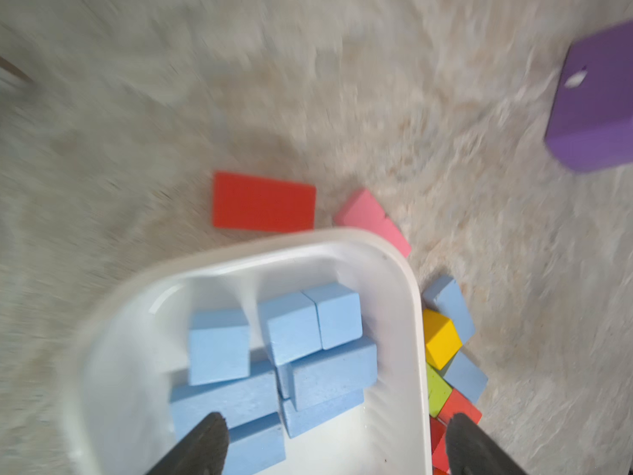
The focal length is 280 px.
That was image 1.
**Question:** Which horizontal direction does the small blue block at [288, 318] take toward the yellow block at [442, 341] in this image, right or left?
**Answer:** Right

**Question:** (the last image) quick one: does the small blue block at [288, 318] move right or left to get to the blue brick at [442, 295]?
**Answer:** Right

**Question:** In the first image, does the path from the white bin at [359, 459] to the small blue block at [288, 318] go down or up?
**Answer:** Up

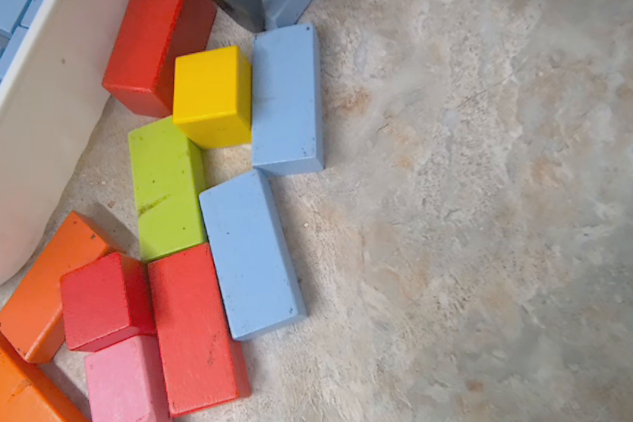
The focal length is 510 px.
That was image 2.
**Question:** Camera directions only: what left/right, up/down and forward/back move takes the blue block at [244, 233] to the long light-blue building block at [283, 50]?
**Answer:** Right: 1.7 cm; up: 7.6 cm; forward: 1.7 cm

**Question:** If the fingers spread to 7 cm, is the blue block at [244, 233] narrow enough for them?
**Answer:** Yes

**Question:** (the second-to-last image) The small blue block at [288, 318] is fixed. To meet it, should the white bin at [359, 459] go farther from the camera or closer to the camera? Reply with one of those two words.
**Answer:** Closer

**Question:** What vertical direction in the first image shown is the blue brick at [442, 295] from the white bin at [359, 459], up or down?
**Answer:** Up

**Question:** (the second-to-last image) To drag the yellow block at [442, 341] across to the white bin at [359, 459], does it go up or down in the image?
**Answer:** Down

